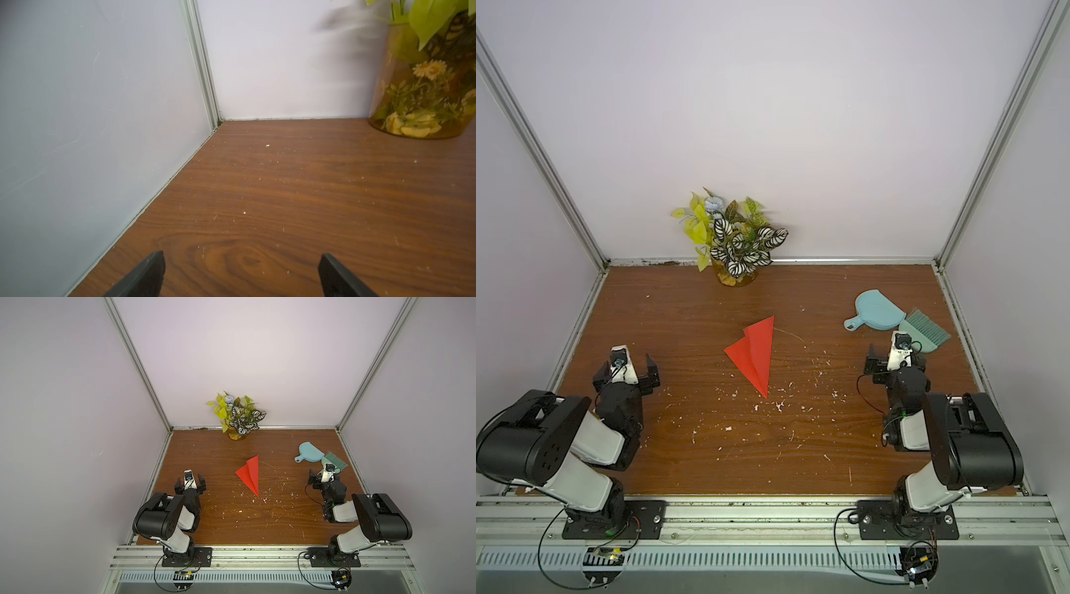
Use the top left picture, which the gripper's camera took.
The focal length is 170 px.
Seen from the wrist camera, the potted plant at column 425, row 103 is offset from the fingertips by 31.5cm to the right.
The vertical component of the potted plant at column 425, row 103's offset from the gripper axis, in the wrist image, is 4.5cm up.
